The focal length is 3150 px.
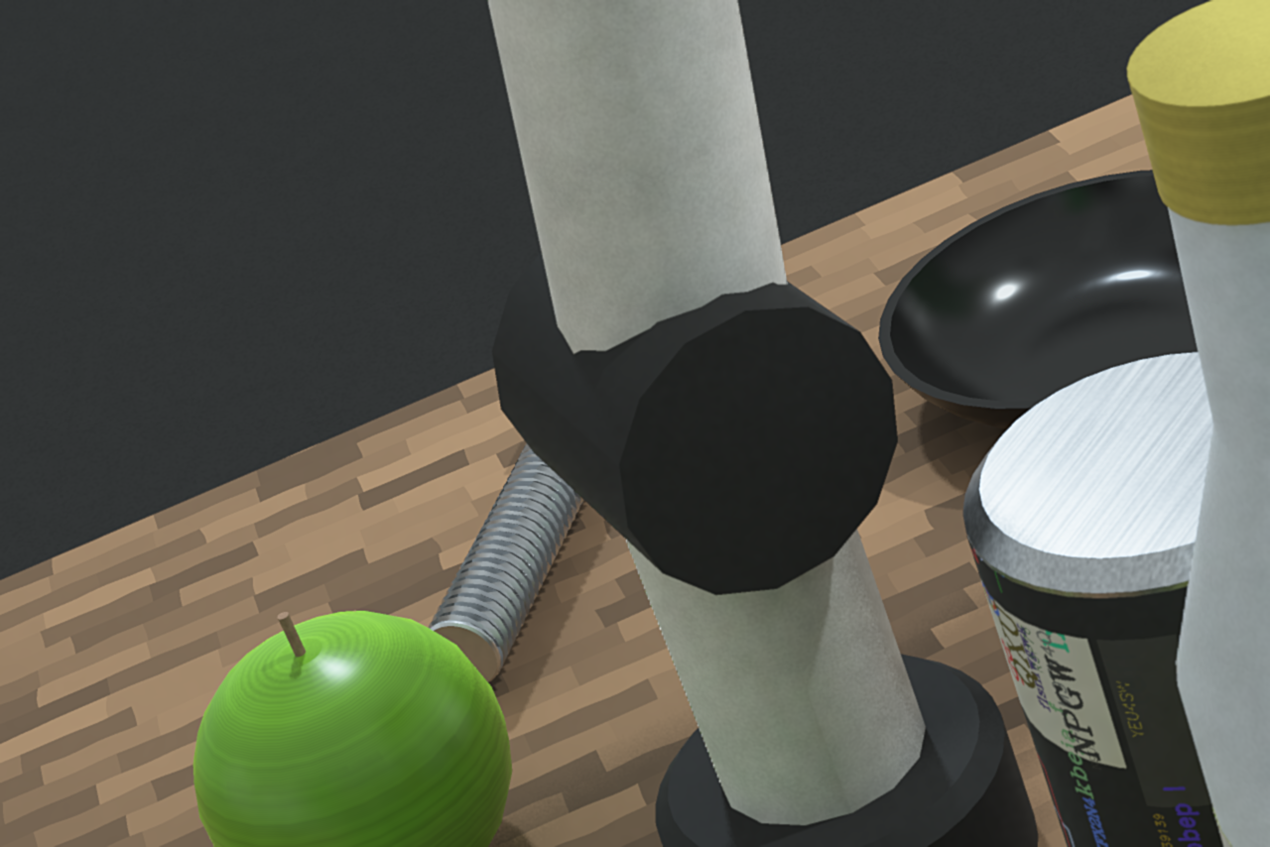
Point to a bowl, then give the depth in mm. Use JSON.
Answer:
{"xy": [1040, 300], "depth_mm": 806}

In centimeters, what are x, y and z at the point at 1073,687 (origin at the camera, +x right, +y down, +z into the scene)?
(7.2, 4.3, 51.5)

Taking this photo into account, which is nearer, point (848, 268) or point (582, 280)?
point (582, 280)

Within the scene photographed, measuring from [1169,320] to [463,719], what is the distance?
22.5 centimetres

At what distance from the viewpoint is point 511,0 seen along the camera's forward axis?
53.4 centimetres

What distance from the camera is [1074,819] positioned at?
540 millimetres

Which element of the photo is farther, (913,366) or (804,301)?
(913,366)

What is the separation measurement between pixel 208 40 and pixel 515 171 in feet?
2.068

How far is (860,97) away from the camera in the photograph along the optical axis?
8.672ft

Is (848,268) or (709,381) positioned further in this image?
(848,268)

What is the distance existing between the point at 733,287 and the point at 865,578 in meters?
0.074

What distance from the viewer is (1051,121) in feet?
8.194

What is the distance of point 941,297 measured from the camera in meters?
0.801

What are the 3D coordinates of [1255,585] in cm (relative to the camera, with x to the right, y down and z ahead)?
(8.2, 2.1, 41.3)

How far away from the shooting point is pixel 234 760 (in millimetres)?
656

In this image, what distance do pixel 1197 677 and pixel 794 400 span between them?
14.1cm

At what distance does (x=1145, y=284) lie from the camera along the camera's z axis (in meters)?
0.798

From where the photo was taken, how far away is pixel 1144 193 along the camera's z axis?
805 millimetres
